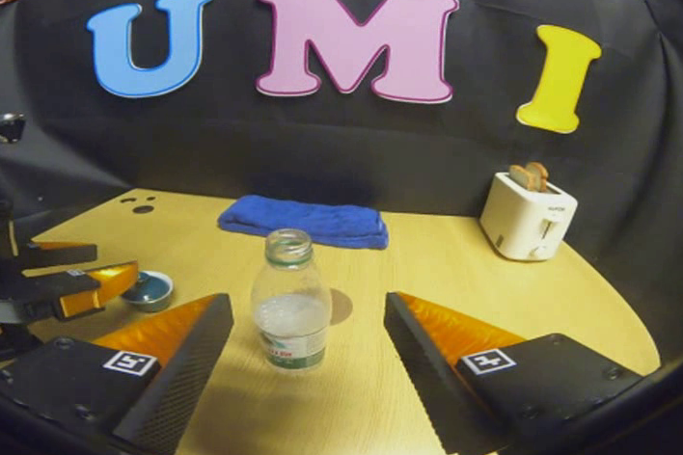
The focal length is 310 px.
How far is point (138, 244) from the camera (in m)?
0.499
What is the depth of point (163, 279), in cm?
36.0
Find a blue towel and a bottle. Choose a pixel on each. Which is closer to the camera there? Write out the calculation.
Blue towel: at (347, 227), depth ≈ 57.5 cm
Bottle: at (291, 297), depth ≈ 20.3 cm
Compare the depths: 20.3 < 57.5
Closer to the camera: bottle
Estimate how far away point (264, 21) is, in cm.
48.3
